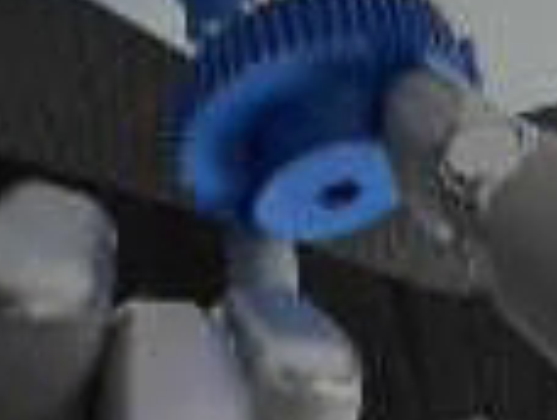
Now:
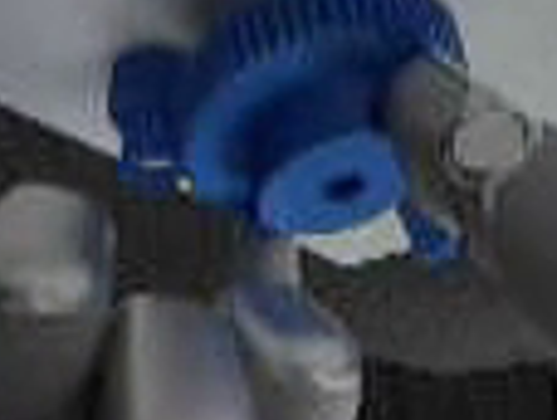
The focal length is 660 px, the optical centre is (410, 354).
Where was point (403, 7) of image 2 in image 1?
moved
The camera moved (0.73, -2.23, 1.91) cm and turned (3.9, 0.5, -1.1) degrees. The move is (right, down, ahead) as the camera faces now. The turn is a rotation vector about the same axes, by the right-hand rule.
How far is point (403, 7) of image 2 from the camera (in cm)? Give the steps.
Match in image 1: it moved, so can't triangulate
Depth ≈ 11.0 cm
